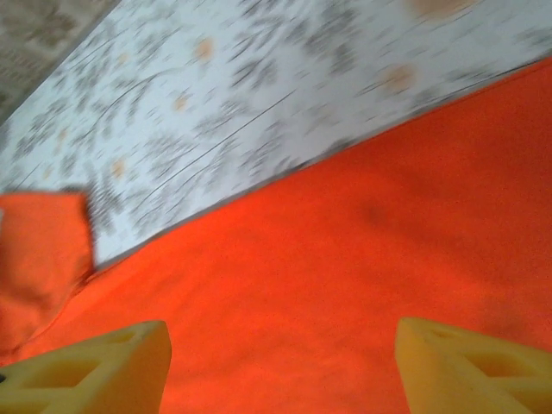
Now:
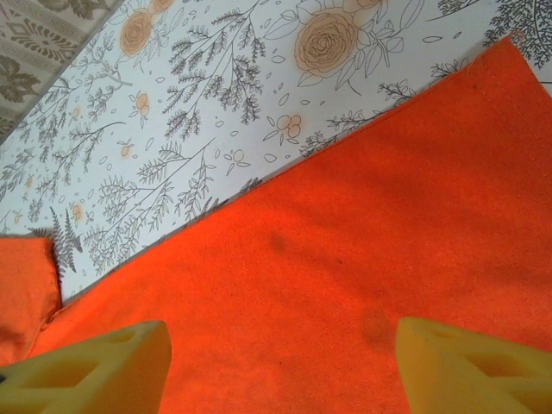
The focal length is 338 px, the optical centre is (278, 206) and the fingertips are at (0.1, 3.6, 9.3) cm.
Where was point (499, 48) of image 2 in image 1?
out of view
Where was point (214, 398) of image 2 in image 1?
[277, 385]
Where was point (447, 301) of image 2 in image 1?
out of view
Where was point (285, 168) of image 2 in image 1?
[386, 128]
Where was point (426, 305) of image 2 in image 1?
out of view
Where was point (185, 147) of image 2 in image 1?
[255, 101]
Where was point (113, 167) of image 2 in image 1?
[163, 121]
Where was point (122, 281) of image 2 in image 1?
[169, 247]
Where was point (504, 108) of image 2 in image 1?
out of view
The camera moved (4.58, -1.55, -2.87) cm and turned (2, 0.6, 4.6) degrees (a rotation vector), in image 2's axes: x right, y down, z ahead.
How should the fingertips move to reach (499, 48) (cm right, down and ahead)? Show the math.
Same point in image 1: out of view, so can't triangulate
Depth by eye ≈ 15.1 cm
Right of the camera ≈ 10.0 cm
Down from the camera ≈ -7.2 cm
From the fingertips = (right, down, depth) − fingertips = (10.0, -7.2, 15.1) − (0.1, 3.6, 9.3) = (9.9, -10.8, 5.8) cm
Would closing now pinch that exact spot? no
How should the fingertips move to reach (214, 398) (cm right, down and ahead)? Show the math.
Same point in image 1: (277, 385)
Lens distortion: small
With the camera's turn undone = (277, 385) rotated by (-2, -0.6, -4.6) degrees = (289, 400)
Parallax in x = 289 − 214 = 75 px
Pixels from centre = 289 − 278 = 11 px
Depth = (focal length × move right − pixels from centre × move ahead) ÷ parallax = (338 × 4.58 − 11 × (-2.87)) ÷ 75 = (1548.04 − (-31.57)) ÷ 75 = 1579.61 ÷ 75 = 21.1 cm
Right of the camera ≈ -4.1 cm
Down from the camera ≈ 12.1 cm
From the fingertips = (right, down, depth) − fingertips = (-4.1, 12.1, 21.1) − (0.1, 3.6, 9.3) = (-4.2, 8.5, 11.8) cm
Would closing now pinch that exact spot? no
